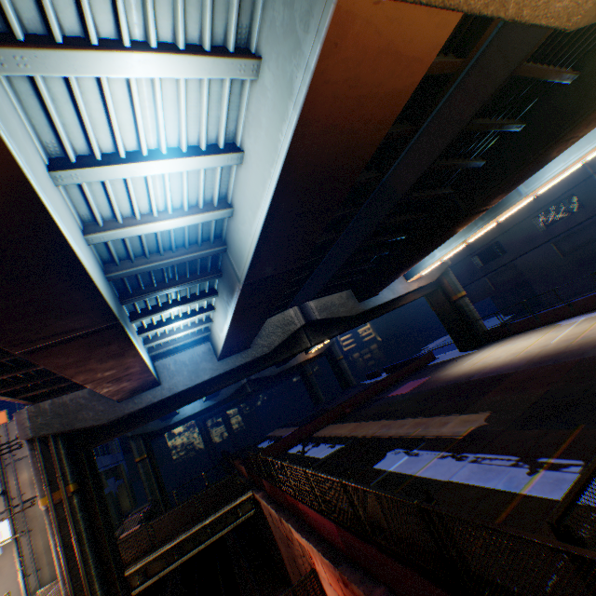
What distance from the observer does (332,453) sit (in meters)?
16.8

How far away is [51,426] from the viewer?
14398 millimetres

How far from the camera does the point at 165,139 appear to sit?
5.27 meters

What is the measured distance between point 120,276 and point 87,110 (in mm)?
4444

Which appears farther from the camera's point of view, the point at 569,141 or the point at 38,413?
the point at 38,413

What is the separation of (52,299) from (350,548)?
838cm

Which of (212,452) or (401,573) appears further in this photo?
(212,452)

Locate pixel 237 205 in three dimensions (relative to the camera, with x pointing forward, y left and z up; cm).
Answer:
(729, 147, 227)

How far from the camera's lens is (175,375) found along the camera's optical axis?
16953mm

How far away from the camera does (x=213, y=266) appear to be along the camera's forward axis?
10.7 metres

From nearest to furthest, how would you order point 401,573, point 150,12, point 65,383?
1. point 150,12
2. point 401,573
3. point 65,383

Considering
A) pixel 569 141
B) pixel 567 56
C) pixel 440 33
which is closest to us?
pixel 440 33

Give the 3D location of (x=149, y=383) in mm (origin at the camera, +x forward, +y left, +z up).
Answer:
(15266, 7609, -4365)

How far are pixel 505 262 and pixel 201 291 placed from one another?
34.2 metres

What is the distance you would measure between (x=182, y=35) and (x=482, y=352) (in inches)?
1035

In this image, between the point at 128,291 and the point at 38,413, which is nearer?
the point at 128,291

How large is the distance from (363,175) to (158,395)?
1502 centimetres

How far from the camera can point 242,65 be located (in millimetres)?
4500

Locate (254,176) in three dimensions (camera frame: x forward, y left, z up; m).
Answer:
(6.01, 0.87, 2.45)

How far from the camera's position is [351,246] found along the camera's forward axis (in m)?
16.2

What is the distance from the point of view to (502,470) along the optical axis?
7.84 meters

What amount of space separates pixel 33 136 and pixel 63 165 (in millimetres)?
565

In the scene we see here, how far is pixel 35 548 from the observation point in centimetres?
2092
